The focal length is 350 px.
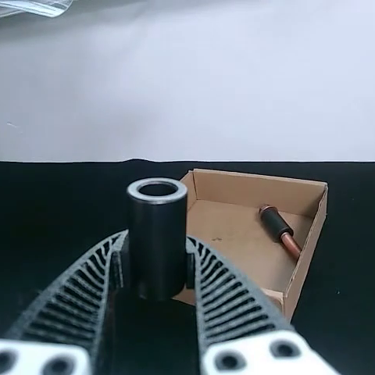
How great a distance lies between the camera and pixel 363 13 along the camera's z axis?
14.89 inches

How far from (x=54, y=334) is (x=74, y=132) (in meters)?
0.53

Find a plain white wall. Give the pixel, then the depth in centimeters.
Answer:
(236, 78), 45.0 centimeters

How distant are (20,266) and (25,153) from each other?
29.1 centimetres

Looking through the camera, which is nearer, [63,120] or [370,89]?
[370,89]

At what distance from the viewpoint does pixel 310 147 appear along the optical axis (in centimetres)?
46.9

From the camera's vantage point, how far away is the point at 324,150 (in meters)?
0.46

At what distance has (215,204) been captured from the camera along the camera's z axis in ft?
1.43

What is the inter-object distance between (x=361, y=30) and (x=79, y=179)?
441mm

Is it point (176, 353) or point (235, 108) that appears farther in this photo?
point (235, 108)

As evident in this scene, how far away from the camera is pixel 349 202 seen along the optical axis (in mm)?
399

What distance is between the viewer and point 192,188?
1.443 feet

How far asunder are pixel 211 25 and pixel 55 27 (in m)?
0.22

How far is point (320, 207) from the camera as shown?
34.3cm

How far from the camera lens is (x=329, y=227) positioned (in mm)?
370

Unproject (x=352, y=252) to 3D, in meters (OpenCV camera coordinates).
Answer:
(0.151, 0.059, 0.336)

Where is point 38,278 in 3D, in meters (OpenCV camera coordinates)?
(-0.166, 0.101, 0.388)

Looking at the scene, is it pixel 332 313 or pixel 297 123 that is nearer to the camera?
pixel 332 313
